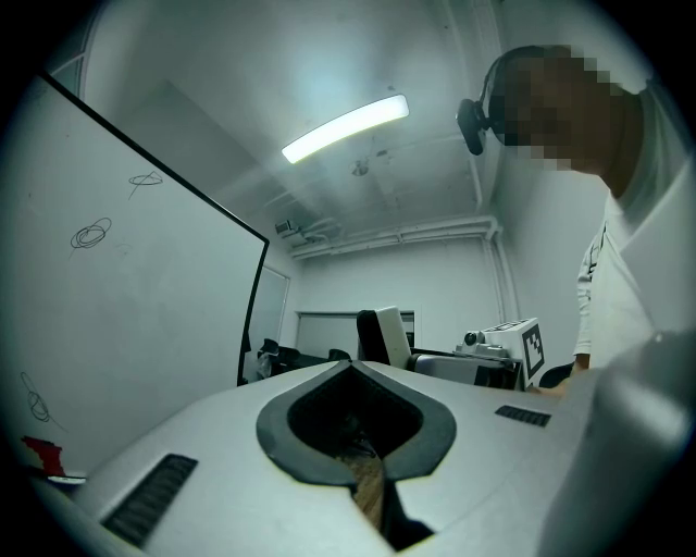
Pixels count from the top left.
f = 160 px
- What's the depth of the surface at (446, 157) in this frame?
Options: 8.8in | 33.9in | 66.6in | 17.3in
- 66.6in
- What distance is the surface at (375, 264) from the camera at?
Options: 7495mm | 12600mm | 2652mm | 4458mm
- 2652mm
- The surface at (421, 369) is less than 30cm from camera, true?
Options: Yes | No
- Yes
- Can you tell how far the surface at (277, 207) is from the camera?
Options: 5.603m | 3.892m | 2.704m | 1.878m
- 2.704m
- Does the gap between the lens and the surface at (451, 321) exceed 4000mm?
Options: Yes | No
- No
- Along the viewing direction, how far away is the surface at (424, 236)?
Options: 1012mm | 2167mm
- 2167mm
